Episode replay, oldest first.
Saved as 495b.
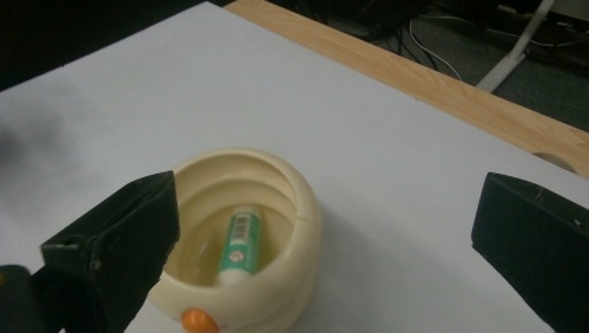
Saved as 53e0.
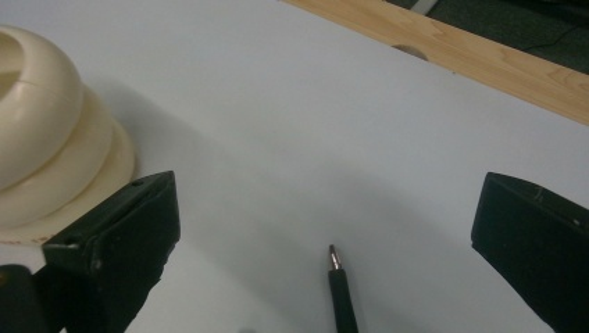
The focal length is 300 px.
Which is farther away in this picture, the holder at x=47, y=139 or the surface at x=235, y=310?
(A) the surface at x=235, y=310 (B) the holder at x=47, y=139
(A) the surface at x=235, y=310
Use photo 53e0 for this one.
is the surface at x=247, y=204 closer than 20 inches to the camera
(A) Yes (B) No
(A) Yes
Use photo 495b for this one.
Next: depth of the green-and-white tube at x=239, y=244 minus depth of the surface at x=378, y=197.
-3 inches
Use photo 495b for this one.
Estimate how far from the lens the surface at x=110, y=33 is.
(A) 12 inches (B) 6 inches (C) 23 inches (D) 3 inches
(C) 23 inches
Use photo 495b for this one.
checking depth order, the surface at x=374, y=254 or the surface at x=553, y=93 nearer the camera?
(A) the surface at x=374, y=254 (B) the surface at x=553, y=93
(A) the surface at x=374, y=254
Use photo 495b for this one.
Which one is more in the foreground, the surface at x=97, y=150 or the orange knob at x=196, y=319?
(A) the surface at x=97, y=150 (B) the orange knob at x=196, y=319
(B) the orange knob at x=196, y=319
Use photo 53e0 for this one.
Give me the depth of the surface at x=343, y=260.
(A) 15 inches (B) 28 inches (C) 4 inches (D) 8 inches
(D) 8 inches
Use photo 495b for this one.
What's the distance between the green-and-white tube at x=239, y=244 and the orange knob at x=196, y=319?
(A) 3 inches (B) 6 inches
(A) 3 inches
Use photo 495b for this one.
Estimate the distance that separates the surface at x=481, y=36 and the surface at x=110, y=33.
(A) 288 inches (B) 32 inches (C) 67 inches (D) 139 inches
(C) 67 inches
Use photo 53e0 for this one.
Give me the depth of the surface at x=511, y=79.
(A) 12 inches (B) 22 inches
(A) 12 inches
